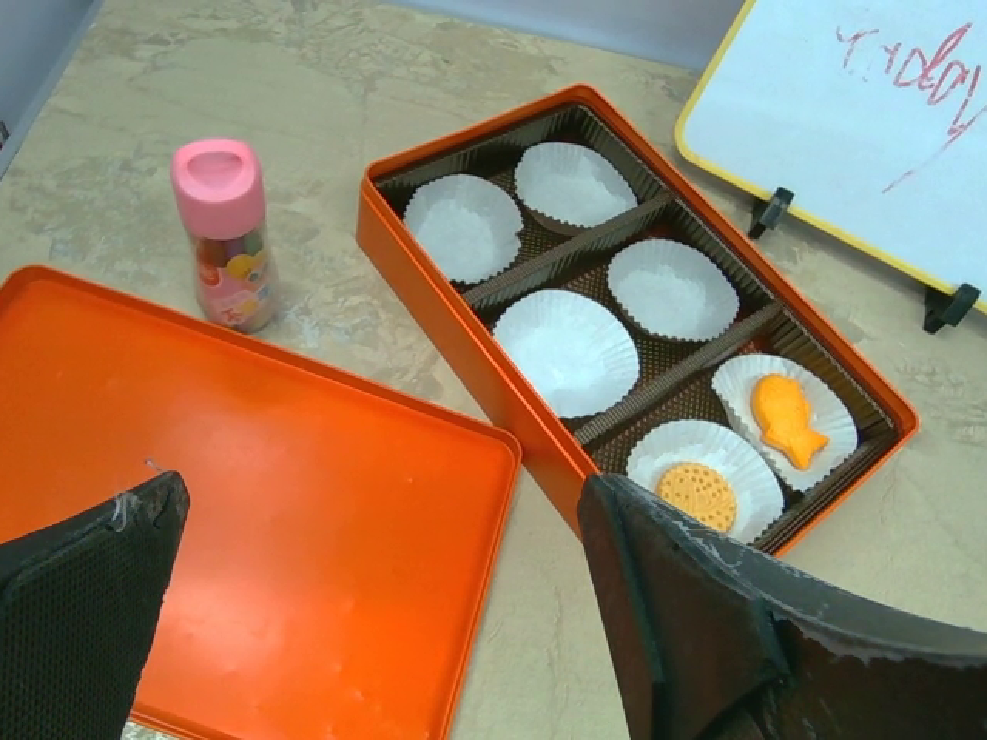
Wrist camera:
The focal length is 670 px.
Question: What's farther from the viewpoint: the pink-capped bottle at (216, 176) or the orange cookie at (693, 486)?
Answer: The orange cookie.

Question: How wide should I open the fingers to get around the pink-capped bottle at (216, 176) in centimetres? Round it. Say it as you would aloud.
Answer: Four centimetres.

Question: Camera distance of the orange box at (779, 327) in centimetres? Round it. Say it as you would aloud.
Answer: Forty-three centimetres.

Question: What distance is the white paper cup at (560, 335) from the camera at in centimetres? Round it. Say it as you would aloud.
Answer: Forty-three centimetres.

